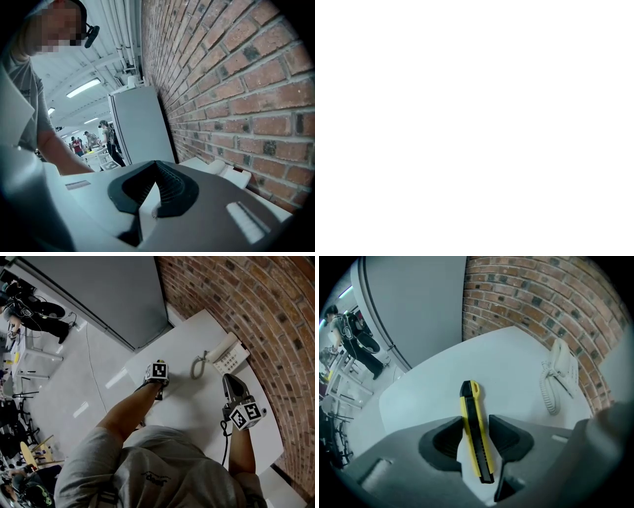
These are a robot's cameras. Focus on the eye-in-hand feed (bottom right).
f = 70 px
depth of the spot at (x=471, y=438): 4 inches
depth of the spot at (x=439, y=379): 5 inches
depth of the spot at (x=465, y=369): 6 inches
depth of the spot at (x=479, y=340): 8 inches
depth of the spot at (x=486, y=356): 7 inches
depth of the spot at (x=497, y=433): 3 inches
